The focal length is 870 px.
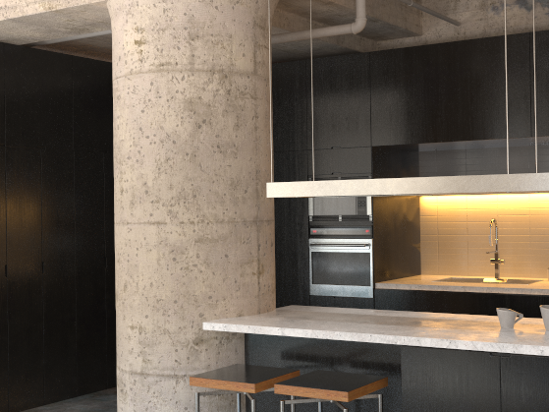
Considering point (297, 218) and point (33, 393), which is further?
point (297, 218)

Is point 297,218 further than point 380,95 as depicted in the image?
Yes

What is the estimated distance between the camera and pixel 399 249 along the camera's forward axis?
8.19 metres

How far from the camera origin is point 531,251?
26.1 ft

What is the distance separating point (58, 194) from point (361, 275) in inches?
109

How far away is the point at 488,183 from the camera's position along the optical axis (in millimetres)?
4521

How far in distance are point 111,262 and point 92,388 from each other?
1153 mm

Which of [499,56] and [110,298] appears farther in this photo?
[110,298]

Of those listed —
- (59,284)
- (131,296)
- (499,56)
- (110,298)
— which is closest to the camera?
(131,296)

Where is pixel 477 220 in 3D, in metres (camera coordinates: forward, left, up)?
(8.25, -1.94, -0.14)

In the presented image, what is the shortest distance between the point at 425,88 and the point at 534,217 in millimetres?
1638

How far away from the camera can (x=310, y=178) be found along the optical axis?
26.6 feet

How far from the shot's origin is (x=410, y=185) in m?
4.78

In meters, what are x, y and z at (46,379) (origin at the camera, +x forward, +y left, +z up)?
(7.49, 1.93, -1.47)

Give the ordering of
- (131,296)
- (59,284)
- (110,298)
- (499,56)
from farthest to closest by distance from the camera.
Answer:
(110,298)
(59,284)
(499,56)
(131,296)

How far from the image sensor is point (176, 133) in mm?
5451

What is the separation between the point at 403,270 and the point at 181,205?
11.1 feet

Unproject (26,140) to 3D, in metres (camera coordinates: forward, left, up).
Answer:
(7.34, 2.07, 0.55)

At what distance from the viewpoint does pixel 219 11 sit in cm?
549

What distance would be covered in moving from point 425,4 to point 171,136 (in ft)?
13.4

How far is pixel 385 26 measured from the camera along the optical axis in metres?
8.10

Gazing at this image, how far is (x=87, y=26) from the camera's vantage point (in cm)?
657

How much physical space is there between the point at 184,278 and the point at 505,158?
3.91m
